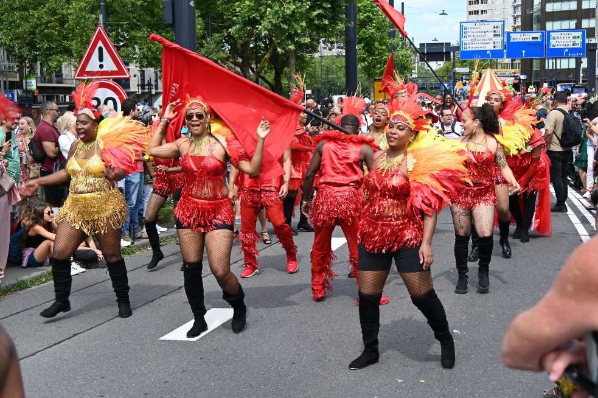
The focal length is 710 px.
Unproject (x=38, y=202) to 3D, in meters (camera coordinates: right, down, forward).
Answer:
(-3.40, 0.05, 9.24)

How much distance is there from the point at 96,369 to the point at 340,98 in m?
15.4

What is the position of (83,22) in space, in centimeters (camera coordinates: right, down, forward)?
(-954, -780, 3137)

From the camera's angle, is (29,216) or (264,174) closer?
(264,174)

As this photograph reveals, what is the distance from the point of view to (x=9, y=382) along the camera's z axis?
6.03 ft

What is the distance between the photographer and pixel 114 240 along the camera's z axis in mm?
6796

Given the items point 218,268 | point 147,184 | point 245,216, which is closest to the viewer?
point 218,268

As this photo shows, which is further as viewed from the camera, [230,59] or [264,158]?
[230,59]

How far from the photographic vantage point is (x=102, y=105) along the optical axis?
940 cm

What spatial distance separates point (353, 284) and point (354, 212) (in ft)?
3.67

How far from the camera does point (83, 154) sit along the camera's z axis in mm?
6679

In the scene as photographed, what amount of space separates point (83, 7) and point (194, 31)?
76.2 feet

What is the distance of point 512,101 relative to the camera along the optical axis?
9.56 meters

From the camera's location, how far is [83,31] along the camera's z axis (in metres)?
31.6

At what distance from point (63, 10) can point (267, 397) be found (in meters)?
31.1

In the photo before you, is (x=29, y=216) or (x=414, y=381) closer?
(x=414, y=381)

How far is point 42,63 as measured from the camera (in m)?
38.8

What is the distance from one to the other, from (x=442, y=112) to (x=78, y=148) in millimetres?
10990

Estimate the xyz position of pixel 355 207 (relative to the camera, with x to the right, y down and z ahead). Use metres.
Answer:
(0.58, 0.08, 7.23)

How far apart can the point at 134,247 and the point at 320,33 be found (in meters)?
9.15

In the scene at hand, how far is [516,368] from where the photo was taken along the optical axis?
6.62 ft

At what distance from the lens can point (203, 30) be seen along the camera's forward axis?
1467 inches

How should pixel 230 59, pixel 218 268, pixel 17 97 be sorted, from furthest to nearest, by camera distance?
pixel 17 97 > pixel 230 59 > pixel 218 268
